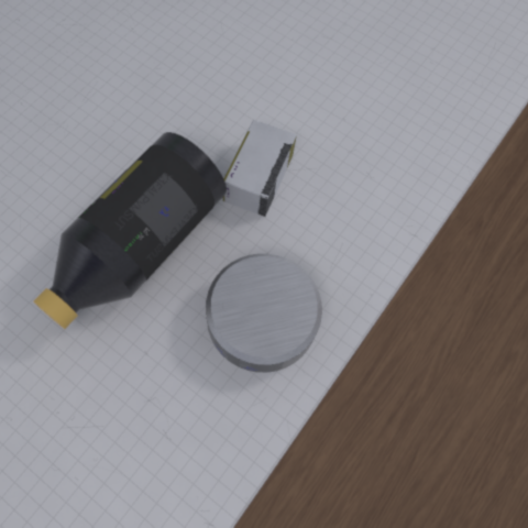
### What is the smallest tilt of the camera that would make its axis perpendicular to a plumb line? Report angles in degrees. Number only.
67

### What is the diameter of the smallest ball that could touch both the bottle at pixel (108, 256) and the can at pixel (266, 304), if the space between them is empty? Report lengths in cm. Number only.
3.9

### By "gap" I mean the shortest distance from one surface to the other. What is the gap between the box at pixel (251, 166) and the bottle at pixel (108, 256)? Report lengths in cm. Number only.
0.4

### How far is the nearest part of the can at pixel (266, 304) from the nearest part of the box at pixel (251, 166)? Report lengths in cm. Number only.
4.7

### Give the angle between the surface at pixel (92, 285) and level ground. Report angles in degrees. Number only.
53

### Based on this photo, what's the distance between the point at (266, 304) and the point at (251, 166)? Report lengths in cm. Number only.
11.8

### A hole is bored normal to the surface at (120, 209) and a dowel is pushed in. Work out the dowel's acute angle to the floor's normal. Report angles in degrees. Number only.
2

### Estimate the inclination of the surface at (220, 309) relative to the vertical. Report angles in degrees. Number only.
90

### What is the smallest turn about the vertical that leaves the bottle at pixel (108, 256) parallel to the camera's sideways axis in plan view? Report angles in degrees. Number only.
53

